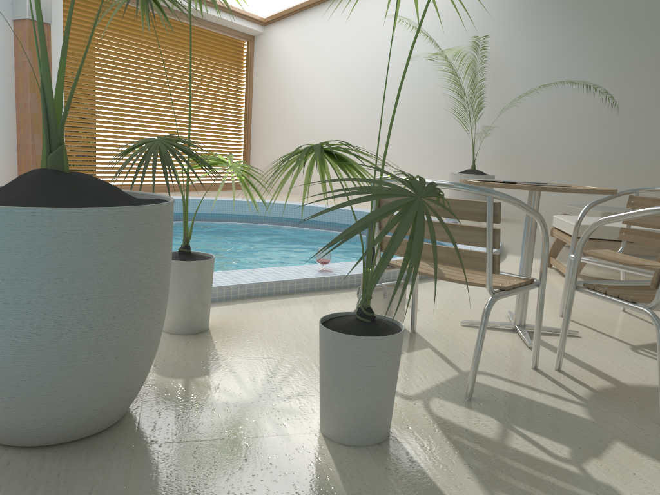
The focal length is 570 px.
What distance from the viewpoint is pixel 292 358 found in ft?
7.40

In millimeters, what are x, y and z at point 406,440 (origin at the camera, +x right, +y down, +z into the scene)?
(220, 556, 1648)

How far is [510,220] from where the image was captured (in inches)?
335

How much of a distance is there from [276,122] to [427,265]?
9207mm

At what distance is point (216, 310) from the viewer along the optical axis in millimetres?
2848

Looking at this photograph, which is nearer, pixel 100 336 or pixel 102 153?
pixel 100 336

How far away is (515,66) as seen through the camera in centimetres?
879

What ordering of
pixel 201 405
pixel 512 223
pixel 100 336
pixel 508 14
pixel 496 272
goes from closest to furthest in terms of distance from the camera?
pixel 100 336, pixel 201 405, pixel 496 272, pixel 512 223, pixel 508 14

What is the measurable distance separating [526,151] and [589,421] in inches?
300

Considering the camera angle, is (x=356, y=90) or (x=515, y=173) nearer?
(x=515, y=173)

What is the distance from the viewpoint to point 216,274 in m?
3.31

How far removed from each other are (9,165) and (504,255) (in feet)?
19.8

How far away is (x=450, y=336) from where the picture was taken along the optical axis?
2.66m

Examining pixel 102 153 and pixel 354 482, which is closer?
pixel 354 482

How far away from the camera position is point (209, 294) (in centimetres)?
250

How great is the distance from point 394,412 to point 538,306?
79 cm

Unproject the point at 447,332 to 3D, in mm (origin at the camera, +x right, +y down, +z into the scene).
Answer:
(560, 403, 2719)

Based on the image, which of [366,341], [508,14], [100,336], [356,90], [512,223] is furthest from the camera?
[356,90]

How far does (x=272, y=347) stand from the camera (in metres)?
2.37

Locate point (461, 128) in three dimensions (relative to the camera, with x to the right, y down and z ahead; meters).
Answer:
(2.15, -1.94, 9.31)

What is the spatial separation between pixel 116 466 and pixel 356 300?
1.93 meters

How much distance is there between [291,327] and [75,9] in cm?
752

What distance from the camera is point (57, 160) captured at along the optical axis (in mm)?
1546
